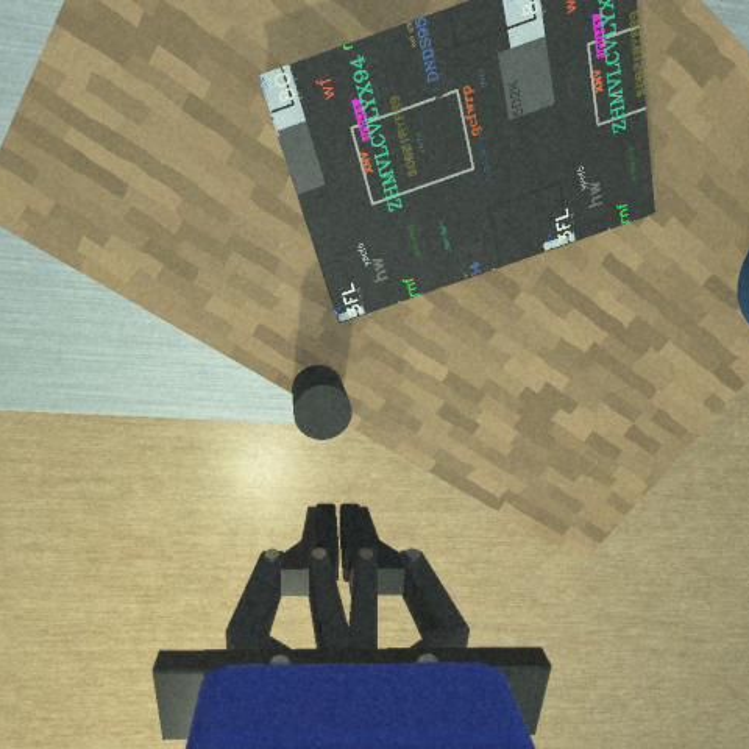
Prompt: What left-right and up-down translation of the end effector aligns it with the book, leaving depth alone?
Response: Right by 3.0in, then up by 5.8in.

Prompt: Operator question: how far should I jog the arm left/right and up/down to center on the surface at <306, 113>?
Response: Left by 0.5in, then up by 6.3in.

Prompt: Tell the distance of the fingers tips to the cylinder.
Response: ~3.9in.

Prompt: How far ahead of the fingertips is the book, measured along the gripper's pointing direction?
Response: ~5.3in.

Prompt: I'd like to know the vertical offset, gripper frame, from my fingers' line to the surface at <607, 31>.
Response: Up by 8.0in.

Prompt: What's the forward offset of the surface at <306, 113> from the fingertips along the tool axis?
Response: ~5.1in.

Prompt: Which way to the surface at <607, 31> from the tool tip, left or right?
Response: Right.

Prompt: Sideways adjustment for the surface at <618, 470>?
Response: Right by 8.8in.

